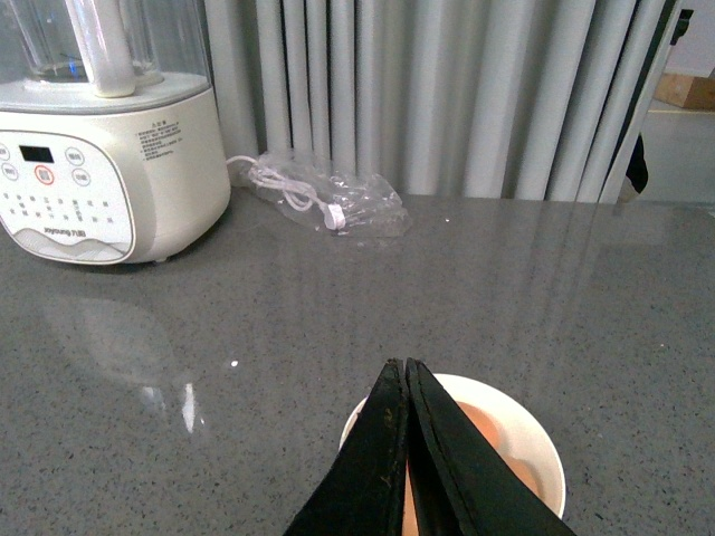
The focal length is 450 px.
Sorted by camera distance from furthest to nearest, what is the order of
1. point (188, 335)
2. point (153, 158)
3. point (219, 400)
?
point (153, 158)
point (188, 335)
point (219, 400)

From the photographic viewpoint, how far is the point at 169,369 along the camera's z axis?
1.164 ft

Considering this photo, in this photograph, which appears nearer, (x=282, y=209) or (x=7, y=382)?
(x=7, y=382)

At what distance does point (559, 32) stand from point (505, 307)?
36.6 cm

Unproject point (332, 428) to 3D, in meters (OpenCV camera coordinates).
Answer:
(-0.018, 0.107, 0.307)

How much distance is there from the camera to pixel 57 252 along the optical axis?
448 mm

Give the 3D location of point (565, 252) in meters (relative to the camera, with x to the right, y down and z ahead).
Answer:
(0.246, -0.025, 0.526)

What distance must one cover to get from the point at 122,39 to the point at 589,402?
486mm

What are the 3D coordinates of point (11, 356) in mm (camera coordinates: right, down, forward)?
(-288, 69, 365)

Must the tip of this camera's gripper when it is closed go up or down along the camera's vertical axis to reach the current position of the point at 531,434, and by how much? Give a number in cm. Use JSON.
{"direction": "down", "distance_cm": 7.0}

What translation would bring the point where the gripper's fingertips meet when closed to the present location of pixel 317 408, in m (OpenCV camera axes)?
(-0.037, 0.075, 0.222)

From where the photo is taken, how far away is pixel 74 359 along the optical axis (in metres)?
0.364

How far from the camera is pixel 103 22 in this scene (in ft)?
1.215

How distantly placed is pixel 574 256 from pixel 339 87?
36.5 centimetres

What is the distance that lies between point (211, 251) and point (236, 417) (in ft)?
0.842

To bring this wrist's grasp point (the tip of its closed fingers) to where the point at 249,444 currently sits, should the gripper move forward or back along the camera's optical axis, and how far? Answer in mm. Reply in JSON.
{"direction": "forward", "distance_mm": 195}

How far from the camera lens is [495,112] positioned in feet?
1.965

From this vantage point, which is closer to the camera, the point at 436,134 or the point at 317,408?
the point at 317,408

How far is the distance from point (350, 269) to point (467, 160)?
0.292 metres

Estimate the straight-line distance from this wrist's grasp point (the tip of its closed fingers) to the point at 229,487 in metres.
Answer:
0.218

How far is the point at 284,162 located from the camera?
0.637 meters

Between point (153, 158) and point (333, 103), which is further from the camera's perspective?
point (333, 103)

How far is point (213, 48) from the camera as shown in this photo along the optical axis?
0.572 metres

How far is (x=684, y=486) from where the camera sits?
272 millimetres

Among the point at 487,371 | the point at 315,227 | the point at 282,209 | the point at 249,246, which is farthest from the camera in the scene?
the point at 282,209

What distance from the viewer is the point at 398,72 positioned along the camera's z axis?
1.957 feet

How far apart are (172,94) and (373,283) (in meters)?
0.270
